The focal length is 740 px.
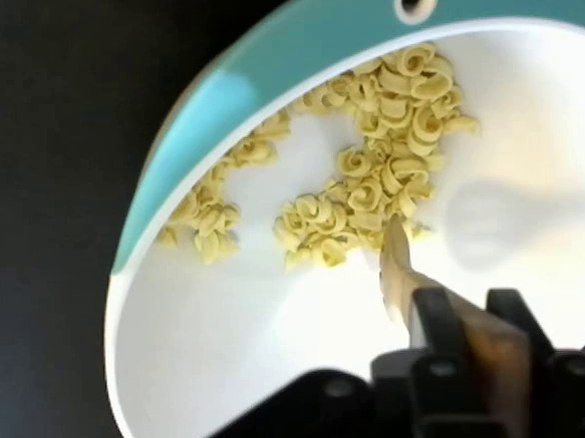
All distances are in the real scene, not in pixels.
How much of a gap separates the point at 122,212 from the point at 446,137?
18.9 cm

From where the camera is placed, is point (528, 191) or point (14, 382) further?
point (14, 382)

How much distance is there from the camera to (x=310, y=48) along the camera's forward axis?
0.733ft

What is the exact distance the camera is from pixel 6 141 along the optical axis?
38.0 cm

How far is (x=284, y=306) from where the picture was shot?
448mm

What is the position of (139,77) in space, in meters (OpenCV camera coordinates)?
(-0.076, -0.071, 0.385)

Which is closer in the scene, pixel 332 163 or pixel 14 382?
pixel 332 163

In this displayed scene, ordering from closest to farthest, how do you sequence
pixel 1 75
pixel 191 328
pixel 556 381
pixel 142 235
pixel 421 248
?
pixel 556 381 → pixel 142 235 → pixel 1 75 → pixel 191 328 → pixel 421 248

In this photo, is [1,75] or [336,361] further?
[336,361]

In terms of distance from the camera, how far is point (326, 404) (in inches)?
4.49

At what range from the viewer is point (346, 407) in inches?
4.50

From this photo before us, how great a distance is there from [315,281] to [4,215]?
0.180 m

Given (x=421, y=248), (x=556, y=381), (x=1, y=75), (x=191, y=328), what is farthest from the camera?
(x=421, y=248)

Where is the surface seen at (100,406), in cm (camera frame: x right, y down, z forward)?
(-13.6, 13.4, 52.5)

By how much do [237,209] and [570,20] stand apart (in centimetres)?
22.1

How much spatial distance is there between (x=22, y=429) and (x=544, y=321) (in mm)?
355

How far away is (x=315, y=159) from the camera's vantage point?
419mm

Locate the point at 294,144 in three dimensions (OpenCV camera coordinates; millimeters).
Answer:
(2, -40, 406)

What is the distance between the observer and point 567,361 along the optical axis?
125mm

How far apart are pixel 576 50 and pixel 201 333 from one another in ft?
0.786

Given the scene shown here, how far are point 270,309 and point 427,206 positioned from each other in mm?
113

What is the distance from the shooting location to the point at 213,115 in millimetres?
230

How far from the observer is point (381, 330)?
0.446 m
